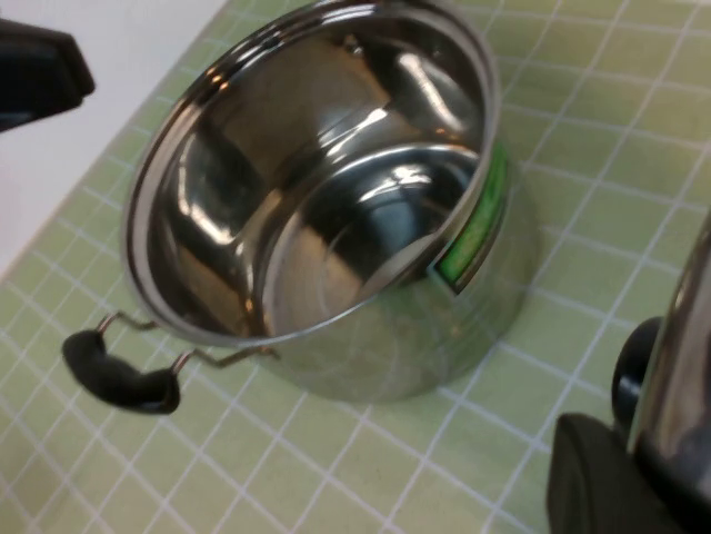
Input: Need the farther of pixel (x=351, y=27) and pixel (x=30, y=139) from the camera.
Output: pixel (x=30, y=139)
Input: At what distance from the camera does pixel (x=304, y=209) appear?
Output: about 0.494 meters
Input: Find the distance between pixel (x=594, y=299) and the camera.
Output: about 0.382 meters
Input: Pixel (x=630, y=231) or pixel (x=426, y=206): which one is farther away from the camera?
Output: pixel (x=426, y=206)
Input: What distance is pixel (x=136, y=255) from the camera at?
Output: about 0.391 meters
